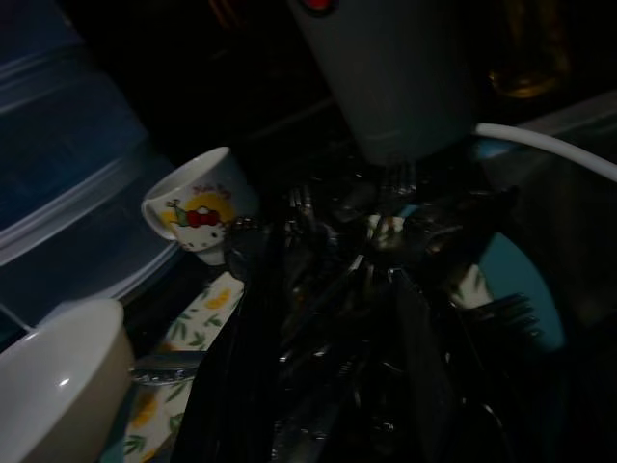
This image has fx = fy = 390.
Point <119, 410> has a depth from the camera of 8.7 inches.
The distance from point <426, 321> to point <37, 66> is 15.4 inches.
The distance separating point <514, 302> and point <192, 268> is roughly 11.9 inches.
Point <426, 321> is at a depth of 3.3 inches.
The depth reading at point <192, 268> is 15.0 inches.
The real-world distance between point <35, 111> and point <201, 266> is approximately 7.7 inches.
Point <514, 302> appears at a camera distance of 5.8 inches.
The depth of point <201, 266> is 14.6 inches.
